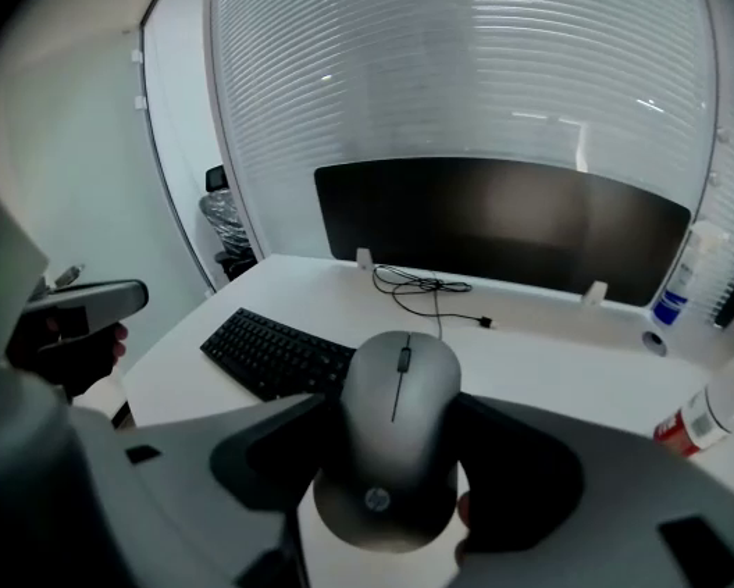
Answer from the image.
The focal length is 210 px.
- the grey mouse at (395, 413) z distance from camera: 0.081 metres
- the point at (401, 106) observed depth: 0.330 metres
- the point at (264, 270) → the point at (551, 403) length: 0.756 metres
- the point at (516, 192) distance to camera: 0.286 metres
- the point at (264, 270) camera range: 0.643 metres
- nearer item, the point at (495, 173) vs the point at (278, 114): the point at (495, 173)
- the point at (523, 209) depth value: 0.295 metres
